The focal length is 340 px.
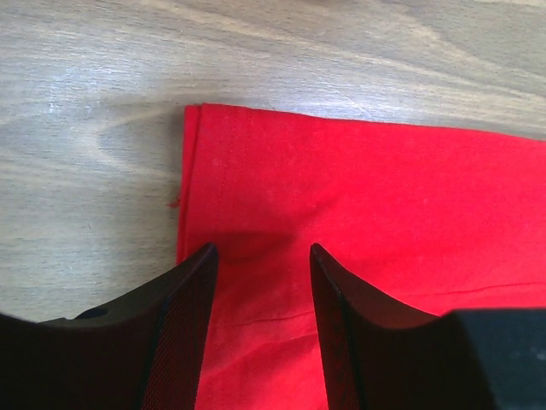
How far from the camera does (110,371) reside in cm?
5.7

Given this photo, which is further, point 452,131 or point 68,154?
point 452,131

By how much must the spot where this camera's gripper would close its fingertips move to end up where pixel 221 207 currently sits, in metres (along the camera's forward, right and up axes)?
(-0.001, -0.017, 0.019)

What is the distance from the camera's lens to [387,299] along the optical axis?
8.4 cm

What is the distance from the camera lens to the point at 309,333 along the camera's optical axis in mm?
174

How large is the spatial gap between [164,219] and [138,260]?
0.070 ft

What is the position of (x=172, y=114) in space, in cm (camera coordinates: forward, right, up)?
(13.6, -4.2, 3.9)

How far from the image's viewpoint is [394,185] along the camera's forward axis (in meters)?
0.170

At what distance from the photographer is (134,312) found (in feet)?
0.246

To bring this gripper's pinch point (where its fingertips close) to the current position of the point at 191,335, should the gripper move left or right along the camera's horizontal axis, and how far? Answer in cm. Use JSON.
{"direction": "left", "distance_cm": 2.0}

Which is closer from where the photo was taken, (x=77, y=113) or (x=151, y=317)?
(x=151, y=317)

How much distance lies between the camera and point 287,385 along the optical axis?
0.584 ft

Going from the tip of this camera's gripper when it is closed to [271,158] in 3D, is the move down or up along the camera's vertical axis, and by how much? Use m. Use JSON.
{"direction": "up", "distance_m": 0.041}

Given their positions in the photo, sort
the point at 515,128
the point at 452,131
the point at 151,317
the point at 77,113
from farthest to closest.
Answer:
the point at 515,128 → the point at 452,131 → the point at 77,113 → the point at 151,317

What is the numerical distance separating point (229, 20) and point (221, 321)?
0.132 m

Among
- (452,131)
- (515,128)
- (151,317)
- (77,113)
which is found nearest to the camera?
(151,317)

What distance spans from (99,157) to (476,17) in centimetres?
19.2

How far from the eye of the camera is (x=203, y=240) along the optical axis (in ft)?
0.491

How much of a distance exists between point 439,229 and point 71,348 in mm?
182

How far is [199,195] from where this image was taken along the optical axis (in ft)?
0.474

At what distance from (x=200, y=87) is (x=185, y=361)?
0.103 m

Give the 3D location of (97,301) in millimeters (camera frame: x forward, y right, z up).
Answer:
(145, -78, -41)

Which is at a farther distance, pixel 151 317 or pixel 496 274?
pixel 496 274

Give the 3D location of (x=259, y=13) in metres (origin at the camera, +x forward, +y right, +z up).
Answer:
(0.137, -0.006, 0.081)

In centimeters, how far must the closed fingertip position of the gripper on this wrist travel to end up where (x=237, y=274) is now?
1.8

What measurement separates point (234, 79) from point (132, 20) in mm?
43

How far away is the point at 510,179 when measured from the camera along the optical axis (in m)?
0.191
